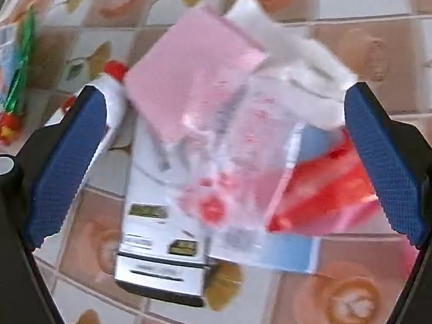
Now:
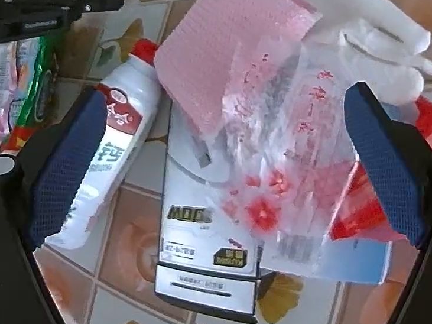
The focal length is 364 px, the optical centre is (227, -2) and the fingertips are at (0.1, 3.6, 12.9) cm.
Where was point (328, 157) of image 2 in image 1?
[267, 165]
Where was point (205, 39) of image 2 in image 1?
[171, 65]
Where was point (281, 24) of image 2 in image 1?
[235, 58]
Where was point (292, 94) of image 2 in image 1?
[241, 114]
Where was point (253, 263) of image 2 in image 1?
[202, 252]
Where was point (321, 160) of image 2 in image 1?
[261, 167]
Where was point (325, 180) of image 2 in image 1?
[263, 184]
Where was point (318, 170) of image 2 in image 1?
[258, 175]
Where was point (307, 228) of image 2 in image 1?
[249, 222]
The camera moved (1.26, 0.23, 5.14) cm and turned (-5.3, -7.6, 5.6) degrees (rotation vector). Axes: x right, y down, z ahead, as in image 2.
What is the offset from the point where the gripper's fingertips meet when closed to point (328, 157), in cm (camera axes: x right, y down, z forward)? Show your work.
Same point in image 1: (267, 165)
Lens distortion: noticeable, but triangulation still works here
With the camera's turn undone = (267, 165) rotated by (5.3, 7.6, -5.6) degrees = (329, 123)
Shift in y = 123 - 157 = -34 px
Pixels from centre = 123 - (-2) = 125 px
Depth = (focal length · move down - pixels from centre · move ahead) / shift = (364 · 0.23 - 125 · 5.14) / (-34) = (83.72 - 642.5) / (-34) = -558.78 / (-34) = 16.4 cm
Right of the camera ≈ 5.1 cm
Down from the camera ≈ 7.9 cm
Offset = (right, down, depth) - fingertips = (5.1, 7.9, 16.4) - (0.1, 3.6, 12.9) = (5.0, 4.3, 3.5) cm
Between the fingers? no
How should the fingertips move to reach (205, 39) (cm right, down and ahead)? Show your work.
Same point in image 1: (171, 65)
Lens distortion: small
With the camera's turn undone = (171, 65) rotated by (5.3, 7.6, -5.6) degrees = (225, 33)
Shift in x = 225 - 205 = 20 px
Pixels from centre = 225 - 227 = -2 px
Depth = (focal length · move right - pixels from centre · move ahead) / shift = (364 · 1.26 - (-2) · 5.14) / 20 = (458.64 - (-10.28)) / 20 = 468.92 / 20 = 23.4 cm
Right of the camera = (x - centre x) · depth / focal length = (205 - 227) · 23.4 / 364 = -1.4 cm
Down from the camera = (y - centre y) · depth / focal length = (39 - (-2)) · 23.4 / 364 = 2.6 cm
Offset = (right, down, depth) - fingertips = (-1.4, 2.6, 23.4) - (0.1, 3.6, 12.9) = (-1.5, -1.0, 10.5) cm
Between the fingers? no
